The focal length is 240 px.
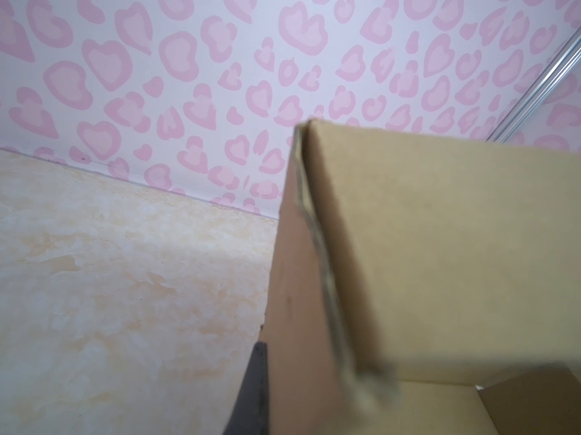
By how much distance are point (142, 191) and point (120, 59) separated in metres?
0.219

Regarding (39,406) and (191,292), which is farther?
(191,292)

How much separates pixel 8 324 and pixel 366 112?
0.671 meters

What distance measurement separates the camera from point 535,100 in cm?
66.1

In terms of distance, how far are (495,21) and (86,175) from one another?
0.883 m

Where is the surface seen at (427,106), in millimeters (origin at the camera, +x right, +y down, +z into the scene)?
(327, -251, 621)

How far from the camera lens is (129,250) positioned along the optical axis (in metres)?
0.353

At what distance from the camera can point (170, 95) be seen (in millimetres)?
445

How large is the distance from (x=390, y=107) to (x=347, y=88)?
0.123 meters

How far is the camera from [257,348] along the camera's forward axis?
0.281 feet

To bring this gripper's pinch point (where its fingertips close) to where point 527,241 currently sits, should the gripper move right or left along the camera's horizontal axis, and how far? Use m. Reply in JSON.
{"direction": "right", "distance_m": 0.056}

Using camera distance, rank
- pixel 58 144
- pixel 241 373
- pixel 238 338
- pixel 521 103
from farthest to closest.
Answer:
pixel 521 103 → pixel 58 144 → pixel 238 338 → pixel 241 373

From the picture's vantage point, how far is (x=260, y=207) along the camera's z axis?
635mm

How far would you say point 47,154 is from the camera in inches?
16.90

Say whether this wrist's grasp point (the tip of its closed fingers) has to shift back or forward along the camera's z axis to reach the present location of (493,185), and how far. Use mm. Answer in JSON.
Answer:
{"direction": "back", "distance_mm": 33}

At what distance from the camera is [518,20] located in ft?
1.873

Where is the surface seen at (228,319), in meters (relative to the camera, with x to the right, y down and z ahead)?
(-0.091, 0.139, 0.348)

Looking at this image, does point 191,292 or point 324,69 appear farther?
point 324,69

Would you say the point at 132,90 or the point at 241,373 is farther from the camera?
the point at 132,90

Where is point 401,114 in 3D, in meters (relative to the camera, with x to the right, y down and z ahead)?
(0.262, -0.233, 0.612)

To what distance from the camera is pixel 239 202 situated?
0.607 metres

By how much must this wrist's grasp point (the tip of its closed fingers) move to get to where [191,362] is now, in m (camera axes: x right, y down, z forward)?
(-0.109, 0.110, 0.186)

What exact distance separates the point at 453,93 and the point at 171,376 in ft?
2.532

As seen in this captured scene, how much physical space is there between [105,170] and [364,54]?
579 mm

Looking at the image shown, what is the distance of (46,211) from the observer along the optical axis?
1.096ft

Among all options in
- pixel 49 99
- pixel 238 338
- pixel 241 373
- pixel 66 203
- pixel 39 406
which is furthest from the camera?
pixel 49 99

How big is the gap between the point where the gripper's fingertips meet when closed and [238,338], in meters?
0.269
